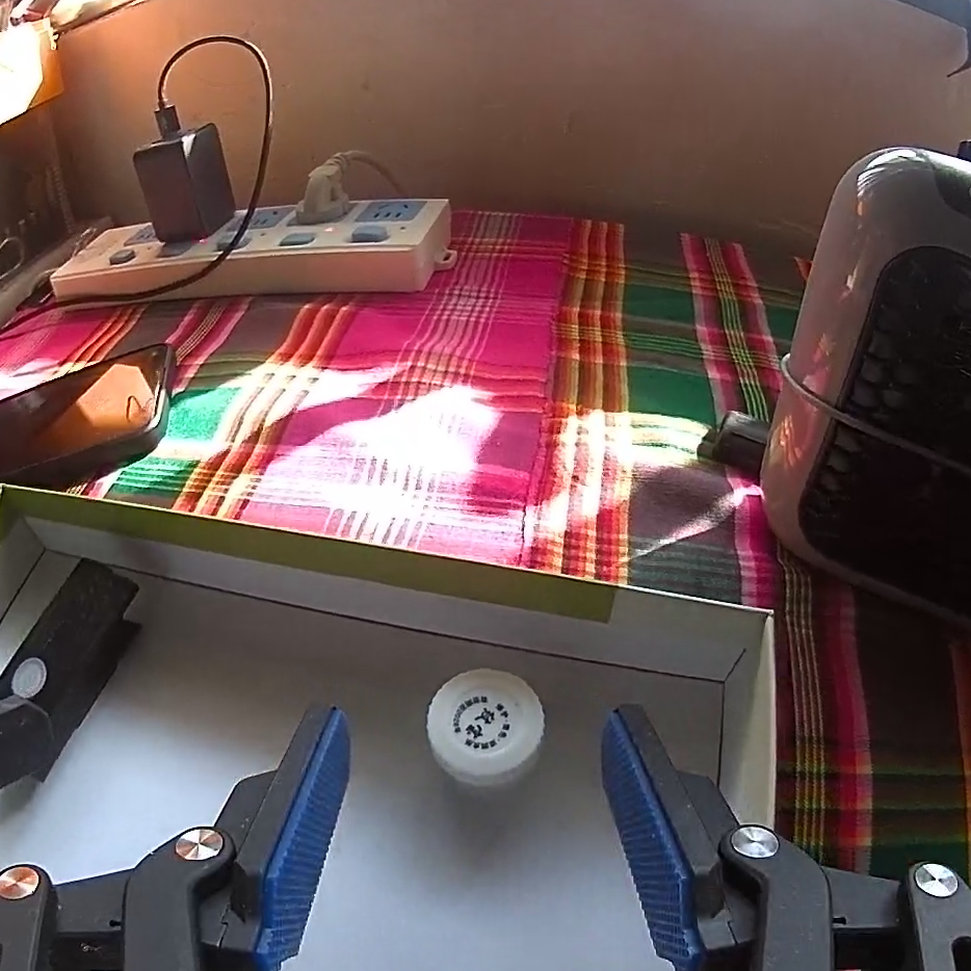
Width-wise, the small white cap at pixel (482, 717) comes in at 26 mm.
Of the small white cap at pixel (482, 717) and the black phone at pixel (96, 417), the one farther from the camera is the black phone.
